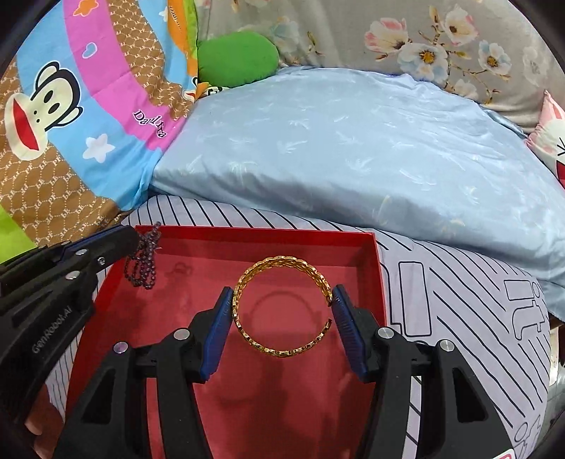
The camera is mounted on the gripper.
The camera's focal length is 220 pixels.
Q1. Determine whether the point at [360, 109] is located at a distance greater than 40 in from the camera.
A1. Nope.

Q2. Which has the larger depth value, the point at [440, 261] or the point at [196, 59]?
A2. The point at [196, 59].

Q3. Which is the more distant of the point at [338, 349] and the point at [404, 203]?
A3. The point at [404, 203].

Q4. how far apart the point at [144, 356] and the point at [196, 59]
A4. 34.4 in.

